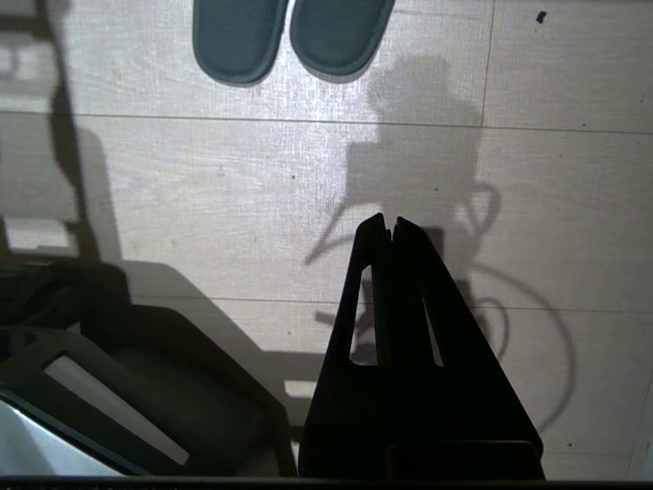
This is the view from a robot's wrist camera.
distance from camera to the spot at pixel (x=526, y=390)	51.4 cm.
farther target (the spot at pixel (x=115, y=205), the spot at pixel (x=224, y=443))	The spot at pixel (x=115, y=205).
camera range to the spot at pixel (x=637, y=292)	46.9 cm.
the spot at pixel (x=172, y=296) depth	51.2 cm.
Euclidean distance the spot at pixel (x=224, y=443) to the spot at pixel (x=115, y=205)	27.2 cm.
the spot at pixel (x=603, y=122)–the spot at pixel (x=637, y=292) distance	19.8 cm.
